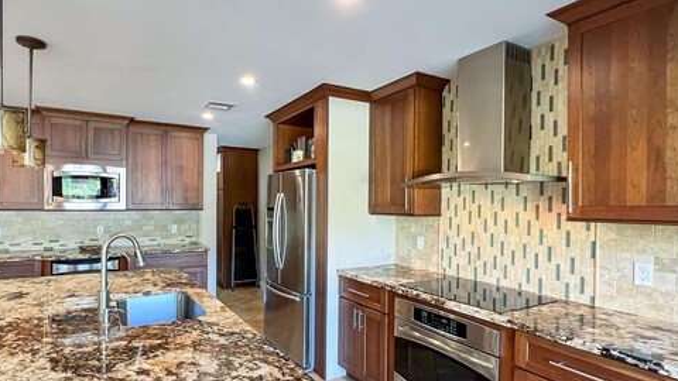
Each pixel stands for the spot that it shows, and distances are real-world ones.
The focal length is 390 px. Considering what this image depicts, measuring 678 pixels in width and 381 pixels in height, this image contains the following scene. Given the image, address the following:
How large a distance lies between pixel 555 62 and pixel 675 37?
720 millimetres

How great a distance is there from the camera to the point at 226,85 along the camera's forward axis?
306cm

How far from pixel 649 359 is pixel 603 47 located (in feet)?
4.40

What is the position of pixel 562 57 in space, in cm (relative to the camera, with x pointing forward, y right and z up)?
(236, 126, 75)

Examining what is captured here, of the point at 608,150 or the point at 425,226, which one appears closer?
the point at 608,150

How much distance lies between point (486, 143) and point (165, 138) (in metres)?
3.60

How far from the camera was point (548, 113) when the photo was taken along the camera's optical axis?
2.42 meters

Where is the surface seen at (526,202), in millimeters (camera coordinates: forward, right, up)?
(2512, 1147, -80)

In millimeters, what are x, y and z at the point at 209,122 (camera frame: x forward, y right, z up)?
(4366, -1473, 769)

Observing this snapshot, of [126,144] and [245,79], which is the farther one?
[126,144]

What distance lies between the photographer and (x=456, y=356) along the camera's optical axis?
2152 millimetres

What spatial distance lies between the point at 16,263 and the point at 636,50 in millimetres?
4712

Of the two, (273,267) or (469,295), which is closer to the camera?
(469,295)

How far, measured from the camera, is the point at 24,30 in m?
2.05

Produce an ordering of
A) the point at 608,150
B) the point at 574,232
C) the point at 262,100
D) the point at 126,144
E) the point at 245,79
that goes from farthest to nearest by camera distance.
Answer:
the point at 126,144
the point at 262,100
the point at 245,79
the point at 574,232
the point at 608,150

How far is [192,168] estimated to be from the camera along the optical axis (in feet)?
15.2

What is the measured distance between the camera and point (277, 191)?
3.64 metres

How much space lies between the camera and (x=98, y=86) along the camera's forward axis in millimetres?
3051

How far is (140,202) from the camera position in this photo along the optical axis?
4.30m

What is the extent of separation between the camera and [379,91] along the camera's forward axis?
326 cm

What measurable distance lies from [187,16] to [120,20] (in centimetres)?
36

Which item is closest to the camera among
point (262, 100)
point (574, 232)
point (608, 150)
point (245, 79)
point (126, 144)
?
point (608, 150)

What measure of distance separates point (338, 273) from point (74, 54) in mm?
2389
